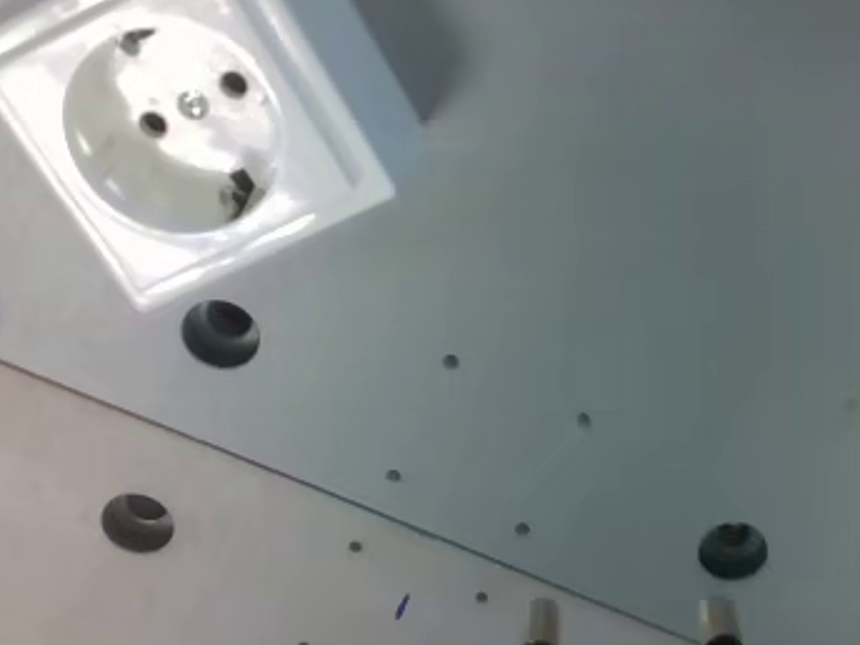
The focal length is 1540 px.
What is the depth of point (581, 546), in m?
0.393
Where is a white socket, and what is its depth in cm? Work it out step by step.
Pixel: (158, 73)
Opposite edges: (51, 184), (354, 9)
Apparent span = √((354 − 51)² + (184 − 9)²) = 350 px
Actual span ≈ 7.1 cm
Depth = focal length × actual span / apparent span = 1540 × 7.1 / 350 = 31.2 cm
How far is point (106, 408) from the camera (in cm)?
37.4
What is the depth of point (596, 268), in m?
0.357
